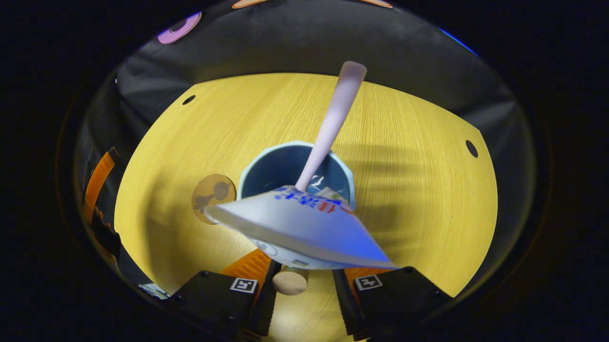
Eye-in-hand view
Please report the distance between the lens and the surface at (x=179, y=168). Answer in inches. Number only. 8.8
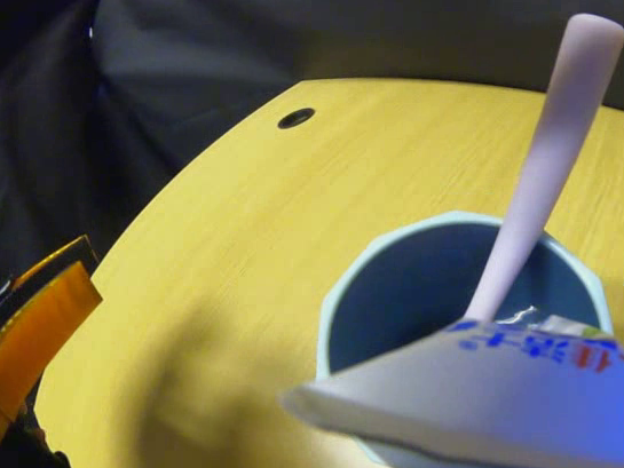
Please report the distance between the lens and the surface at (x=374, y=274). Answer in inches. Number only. 4.5
